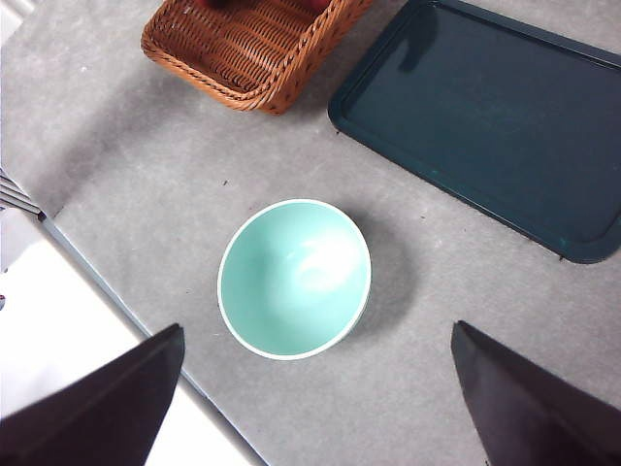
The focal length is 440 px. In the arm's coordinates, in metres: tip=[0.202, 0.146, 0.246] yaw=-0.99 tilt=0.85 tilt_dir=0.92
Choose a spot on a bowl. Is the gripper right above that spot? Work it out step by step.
Bowl: pixel (293, 278)
Spot straight below the gripper: (425, 394)
Offset right in the picture ≈ -0.101 m
Offset up in the picture ≈ 0.094 m
Picture right, in the arm's axes = (cos(yaw), sin(yaw)) = (cos(-0.99), sin(-0.99)) = (0.549, -0.836)
Picture up, in the arm's axes = (-sin(yaw), cos(yaw)) = (0.836, 0.549)
Move = offset right × picture right + offset up × picture up = -0.101 × (0.549, -0.836) + 0.094 × (0.836, 0.549) = (0.023, 0.136) m
Goal = tip + move = (0.202, 0.146) + (0.023, 0.136) = (0.225, 0.282) m
Length of the move = √(0.023² + 0.136²) = 0.138 m
Lined up (within 0.02 m)? 0.138 ≥ 0.02, so no
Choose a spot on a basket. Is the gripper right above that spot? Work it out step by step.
Basket: pixel (248, 48)
Spot straight below the gripper: (425, 394)
Offset right in the picture ≈ -0.151 m
Offset up in the picture ≈ 0.351 m
Picture right, in the arm's axes = (cos(yaw), sin(yaw)) = (cos(-0.99), sin(-0.99)) = (0.549, -0.836)
Picture up, in the arm's axes = (-sin(yaw), cos(yaw)) = (0.836, 0.549)
Move = offset right × picture right + offset up × picture up = -0.151 × (0.549, -0.836) + 0.351 × (0.836, 0.549) = (0.211, 0.319) m
Goal = tip + move = (0.202, 0.146) + (0.211, 0.319) = (0.413, 0.465) m
Length of the move = √(0.211² + 0.319²) = 0.382 m
Lined up (within 0.02 m)? 0.382 ≥ 0.02, so no
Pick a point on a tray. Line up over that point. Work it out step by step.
Tray: pixel (486, 116)
Spot straight below the gripper: (425, 394)
Offset right in the picture ≈ 0.071 m
Offset up in the picture ≈ 0.215 m
Picture right, in the arm's axes = (cos(yaw), sin(yaw)) = (cos(-0.99), sin(-0.99)) = (0.549, -0.836)
Picture up, in the arm's axes = (-sin(yaw), cos(yaw)) = (0.836, 0.549)
Move = offset right × picture right + offset up × picture up = 0.071 × (0.549, -0.836) + 0.215 × (0.836, 0.549) = (0.219, 0.059) m
Goal = tip + move = (0.202, 0.146) + (0.219, 0.059) = (0.421, 0.205) m
Length of the move = √(0.219² + 0.059²) = 0.227 m
Already lined up (within 0.02 m)? 0.227 ≥ 0.02, so no
